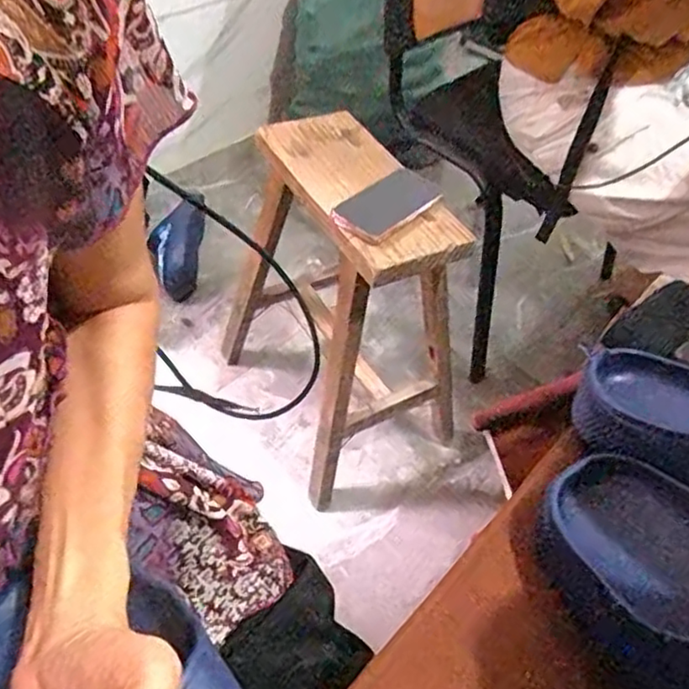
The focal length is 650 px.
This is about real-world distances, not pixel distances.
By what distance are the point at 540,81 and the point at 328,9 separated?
0.874 metres

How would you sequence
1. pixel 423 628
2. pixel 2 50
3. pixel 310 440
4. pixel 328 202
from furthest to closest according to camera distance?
pixel 310 440, pixel 328 202, pixel 423 628, pixel 2 50

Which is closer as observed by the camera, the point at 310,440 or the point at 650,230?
the point at 650,230

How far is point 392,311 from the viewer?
1513 mm

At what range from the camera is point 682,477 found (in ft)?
1.275

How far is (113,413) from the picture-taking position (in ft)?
1.192

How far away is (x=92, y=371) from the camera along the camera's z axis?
1.237ft

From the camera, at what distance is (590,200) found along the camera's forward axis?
102.4 cm

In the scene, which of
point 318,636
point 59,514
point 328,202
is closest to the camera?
point 59,514

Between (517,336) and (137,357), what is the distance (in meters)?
1.215

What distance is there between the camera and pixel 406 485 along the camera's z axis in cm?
118.5

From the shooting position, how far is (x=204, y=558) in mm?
464

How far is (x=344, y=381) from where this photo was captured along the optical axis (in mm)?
992

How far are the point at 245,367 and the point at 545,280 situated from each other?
3.200 feet

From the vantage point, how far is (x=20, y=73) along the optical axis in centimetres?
22.6

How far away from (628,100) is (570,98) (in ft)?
0.308

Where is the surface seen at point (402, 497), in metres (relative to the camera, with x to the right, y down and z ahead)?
(0.103, 0.276, 1.165)

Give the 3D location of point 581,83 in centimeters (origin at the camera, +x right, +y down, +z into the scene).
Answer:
(38.5, -42.5, 105.5)

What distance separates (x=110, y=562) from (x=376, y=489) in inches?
35.29

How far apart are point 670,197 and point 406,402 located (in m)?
0.531

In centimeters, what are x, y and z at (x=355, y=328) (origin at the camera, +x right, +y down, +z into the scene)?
(1.6, -2.2, 92.0)

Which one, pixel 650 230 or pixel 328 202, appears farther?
pixel 650 230

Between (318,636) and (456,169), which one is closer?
(318,636)
